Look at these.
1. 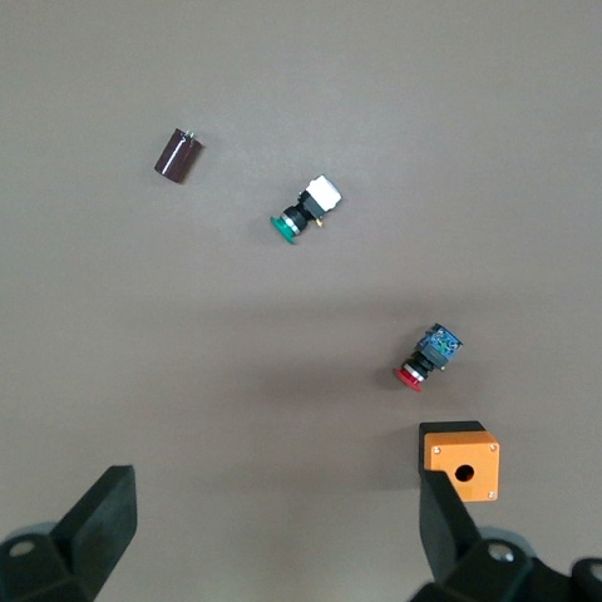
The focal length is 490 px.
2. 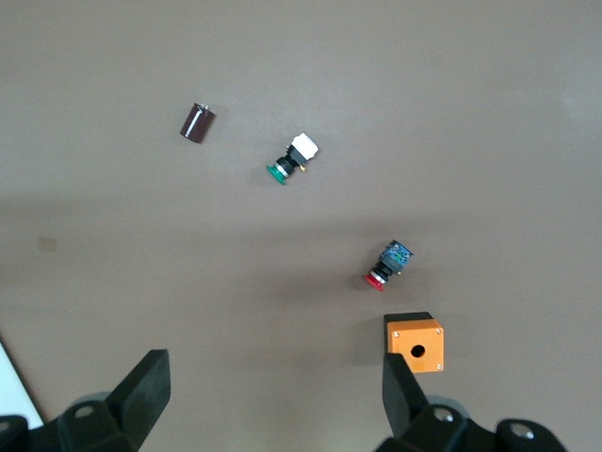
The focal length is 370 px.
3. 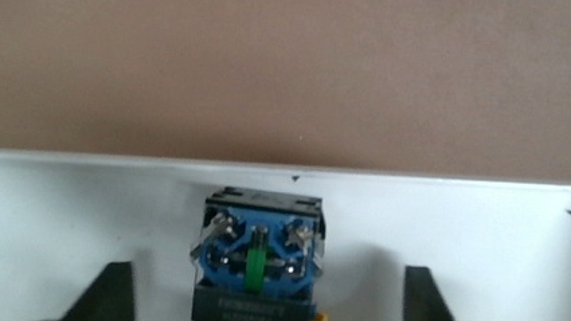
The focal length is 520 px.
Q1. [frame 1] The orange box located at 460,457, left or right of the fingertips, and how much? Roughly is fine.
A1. 18 cm right

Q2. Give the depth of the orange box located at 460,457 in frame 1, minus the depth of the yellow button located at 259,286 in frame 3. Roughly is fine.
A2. 40 cm

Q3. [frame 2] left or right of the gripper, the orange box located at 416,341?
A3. right

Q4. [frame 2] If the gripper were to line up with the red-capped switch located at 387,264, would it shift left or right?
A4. right

